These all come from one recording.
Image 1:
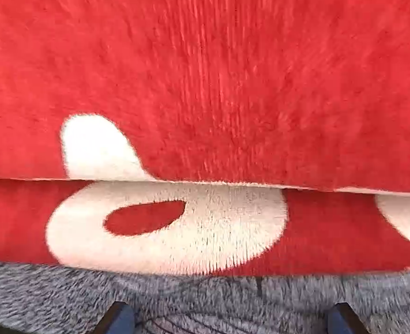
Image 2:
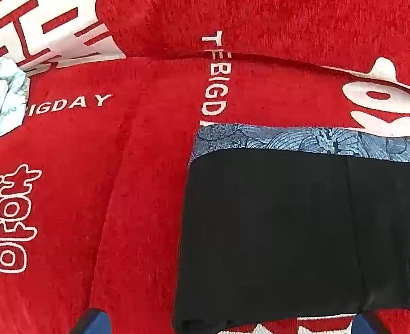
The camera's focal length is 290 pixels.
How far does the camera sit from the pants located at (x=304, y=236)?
28.3cm

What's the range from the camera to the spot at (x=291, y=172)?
30.7cm

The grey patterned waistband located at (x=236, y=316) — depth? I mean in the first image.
13.0cm

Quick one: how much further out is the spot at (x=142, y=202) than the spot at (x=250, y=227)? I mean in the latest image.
11.6cm

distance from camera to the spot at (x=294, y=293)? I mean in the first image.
13.1cm

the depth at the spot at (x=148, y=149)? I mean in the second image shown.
45.2cm

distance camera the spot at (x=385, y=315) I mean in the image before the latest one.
12.0cm

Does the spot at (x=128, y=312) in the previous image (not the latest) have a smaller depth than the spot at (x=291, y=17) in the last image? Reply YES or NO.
YES

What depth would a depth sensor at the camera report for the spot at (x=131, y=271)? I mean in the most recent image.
36.8cm

